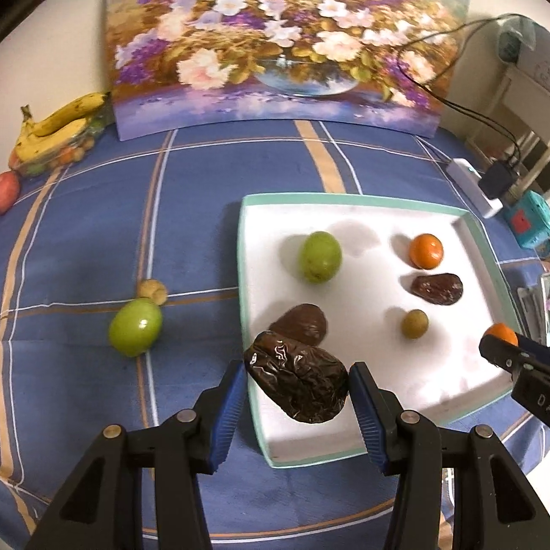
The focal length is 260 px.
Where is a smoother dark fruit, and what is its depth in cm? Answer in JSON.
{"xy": [301, 324], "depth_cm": 18.8}
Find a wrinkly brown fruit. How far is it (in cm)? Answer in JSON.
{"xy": [296, 391], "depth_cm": 11.0}
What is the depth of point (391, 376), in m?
0.21
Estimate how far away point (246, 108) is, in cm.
32.4
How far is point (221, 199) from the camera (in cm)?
26.0
